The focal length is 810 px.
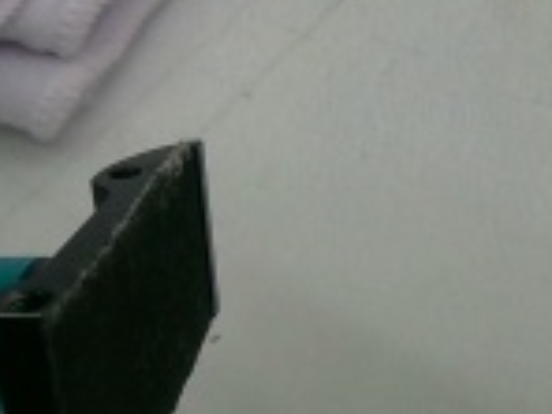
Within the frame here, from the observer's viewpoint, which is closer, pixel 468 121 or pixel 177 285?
pixel 177 285

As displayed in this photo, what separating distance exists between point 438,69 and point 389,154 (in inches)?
1.14

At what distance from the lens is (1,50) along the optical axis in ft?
0.64

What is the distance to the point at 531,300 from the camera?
0.501 feet

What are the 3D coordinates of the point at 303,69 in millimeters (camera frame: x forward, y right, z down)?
(199, 8, -34)

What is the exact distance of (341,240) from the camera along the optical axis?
0.17 metres

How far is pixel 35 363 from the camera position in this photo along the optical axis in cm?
7.3

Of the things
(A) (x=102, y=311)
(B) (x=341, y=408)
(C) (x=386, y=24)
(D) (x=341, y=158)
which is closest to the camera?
(A) (x=102, y=311)

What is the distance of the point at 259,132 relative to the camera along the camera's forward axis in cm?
18.9

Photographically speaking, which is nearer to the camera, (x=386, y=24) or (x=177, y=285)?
(x=177, y=285)

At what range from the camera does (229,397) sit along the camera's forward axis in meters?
0.15

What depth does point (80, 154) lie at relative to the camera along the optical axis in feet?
0.63

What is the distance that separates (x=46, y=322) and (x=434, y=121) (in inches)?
5.00

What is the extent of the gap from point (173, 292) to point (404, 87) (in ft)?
0.35

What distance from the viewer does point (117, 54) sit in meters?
0.21

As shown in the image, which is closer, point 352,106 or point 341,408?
point 341,408

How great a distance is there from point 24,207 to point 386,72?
0.09 meters

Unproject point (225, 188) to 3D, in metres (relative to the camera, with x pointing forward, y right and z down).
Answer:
(0.181, -0.010, -0.004)

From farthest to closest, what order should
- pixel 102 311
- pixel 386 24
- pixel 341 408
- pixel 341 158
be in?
1. pixel 386 24
2. pixel 341 158
3. pixel 341 408
4. pixel 102 311

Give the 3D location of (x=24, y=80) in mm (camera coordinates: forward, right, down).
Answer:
(194, -56, -29)

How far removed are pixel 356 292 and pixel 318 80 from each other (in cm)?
5.9

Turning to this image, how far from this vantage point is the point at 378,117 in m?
0.19
